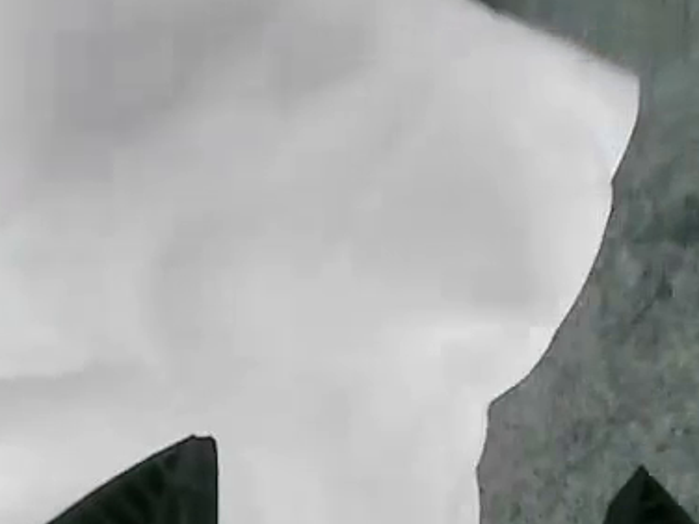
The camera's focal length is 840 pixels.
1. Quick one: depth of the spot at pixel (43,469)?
191 mm
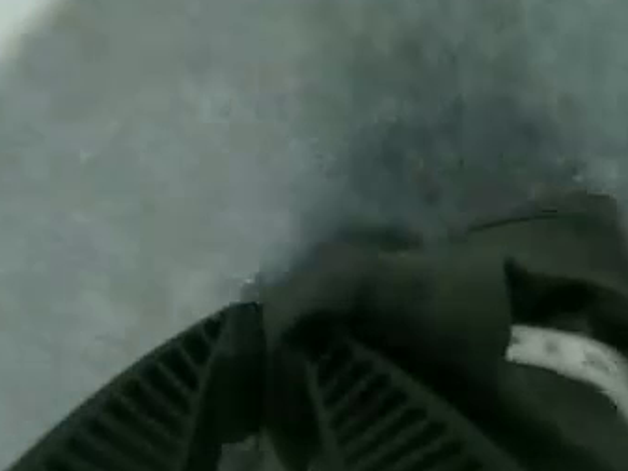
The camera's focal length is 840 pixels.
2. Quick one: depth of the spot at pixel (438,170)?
324 mm
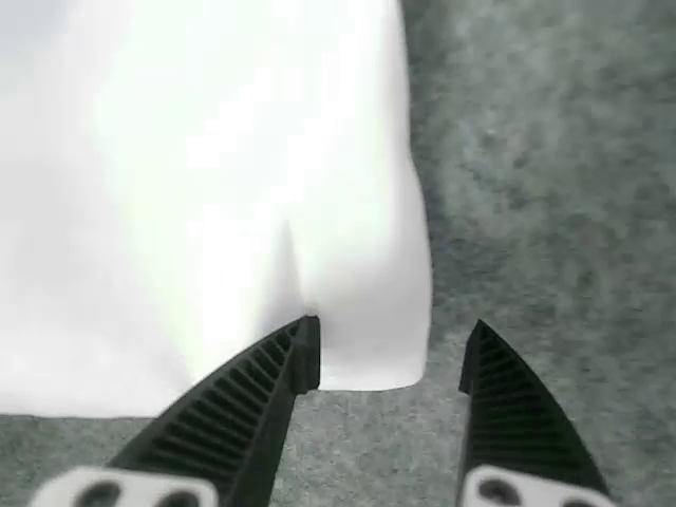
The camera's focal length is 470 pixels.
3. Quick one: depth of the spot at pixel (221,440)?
86 mm
